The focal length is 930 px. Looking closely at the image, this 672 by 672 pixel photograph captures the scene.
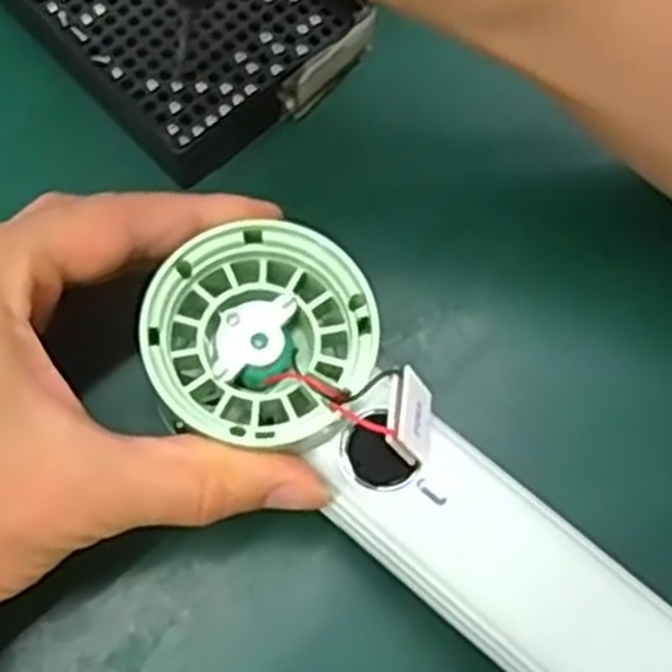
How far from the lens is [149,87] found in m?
0.32

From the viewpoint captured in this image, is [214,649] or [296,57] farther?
[296,57]

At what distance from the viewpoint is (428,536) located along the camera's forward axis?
9.72 inches

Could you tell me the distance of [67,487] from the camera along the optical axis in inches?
8.36

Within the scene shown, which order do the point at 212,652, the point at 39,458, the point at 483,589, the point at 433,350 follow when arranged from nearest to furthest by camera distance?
the point at 39,458 < the point at 483,589 < the point at 212,652 < the point at 433,350

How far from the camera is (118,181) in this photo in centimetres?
32.3

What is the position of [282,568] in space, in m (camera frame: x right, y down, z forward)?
(-0.016, 0.070, 0.279)

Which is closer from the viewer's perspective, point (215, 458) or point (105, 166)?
point (215, 458)

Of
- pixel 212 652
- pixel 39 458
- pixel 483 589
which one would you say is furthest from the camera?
pixel 212 652

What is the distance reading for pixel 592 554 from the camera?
0.820 feet

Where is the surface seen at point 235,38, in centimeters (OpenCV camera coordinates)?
(-3.5, -10.4, 32.5)

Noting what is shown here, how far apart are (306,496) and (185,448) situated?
0.04 meters

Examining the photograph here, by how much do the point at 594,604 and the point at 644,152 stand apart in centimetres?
12.5

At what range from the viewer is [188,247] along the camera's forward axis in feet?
0.82

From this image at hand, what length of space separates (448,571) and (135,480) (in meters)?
0.09

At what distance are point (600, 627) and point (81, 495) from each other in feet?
0.45

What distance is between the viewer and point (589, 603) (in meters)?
0.24

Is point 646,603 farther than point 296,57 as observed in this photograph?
No

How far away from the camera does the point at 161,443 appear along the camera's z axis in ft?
0.75

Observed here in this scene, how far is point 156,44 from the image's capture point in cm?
32.2

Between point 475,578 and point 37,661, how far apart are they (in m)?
0.13

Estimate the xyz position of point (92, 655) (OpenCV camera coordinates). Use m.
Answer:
(-0.072, 0.094, 0.266)

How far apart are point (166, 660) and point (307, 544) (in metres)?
0.05
